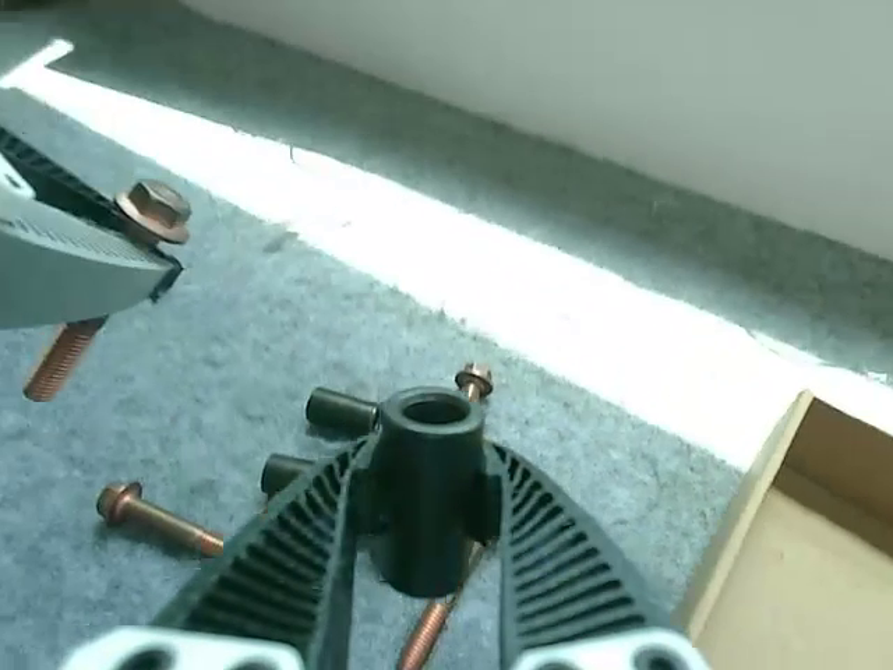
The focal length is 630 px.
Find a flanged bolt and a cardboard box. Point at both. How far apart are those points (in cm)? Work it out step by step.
Flanged bolt: pixel (119, 503), depth ≈ 26.8 cm
Cardboard box: pixel (791, 585), depth ≈ 27.6 cm
Offset in the image plane ≈ 29.1 cm
Depth offset = 27.6 - 26.8 = 0.8 cm
Distance = √(offset in the image plane² + depth offset²) = √(29.1² + 0.8²) = 29.1 cm
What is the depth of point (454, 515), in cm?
11.6
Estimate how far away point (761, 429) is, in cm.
33.4
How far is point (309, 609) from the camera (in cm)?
8.3
